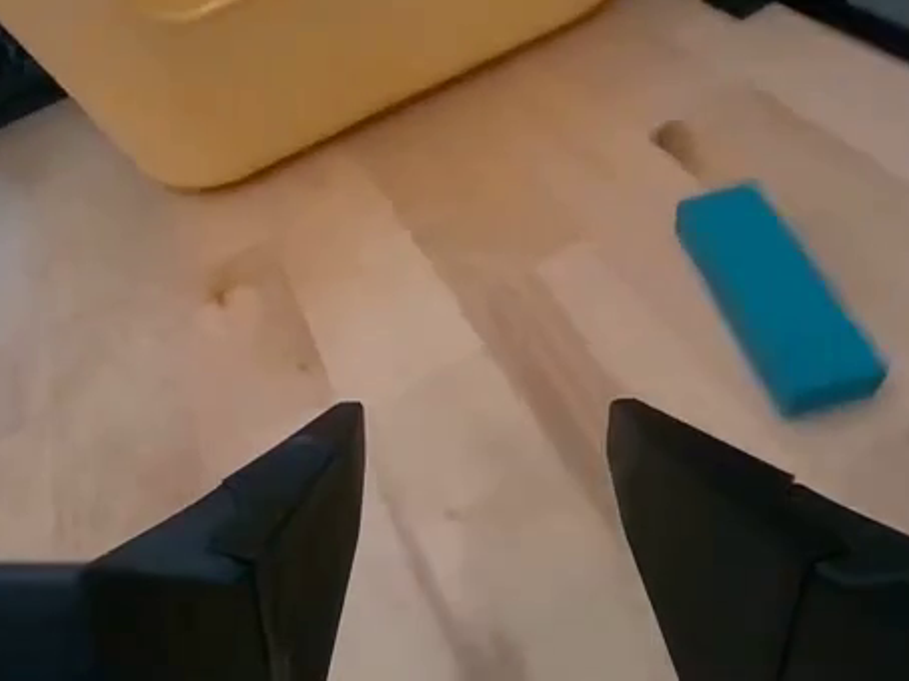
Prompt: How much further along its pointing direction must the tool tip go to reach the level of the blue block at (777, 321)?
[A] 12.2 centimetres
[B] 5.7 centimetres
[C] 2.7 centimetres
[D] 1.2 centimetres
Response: [B]

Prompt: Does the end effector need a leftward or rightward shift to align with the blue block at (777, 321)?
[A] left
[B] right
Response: [B]

